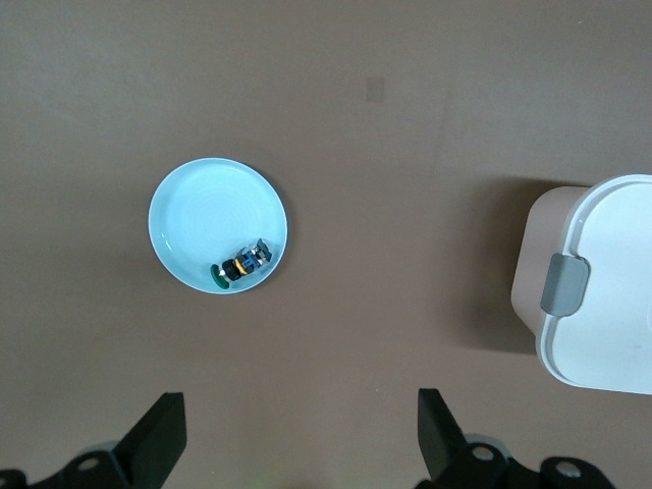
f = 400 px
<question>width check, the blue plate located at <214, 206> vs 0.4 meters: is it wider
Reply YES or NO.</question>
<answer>NO</answer>
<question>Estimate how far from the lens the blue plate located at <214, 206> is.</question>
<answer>537 millimeters</answer>
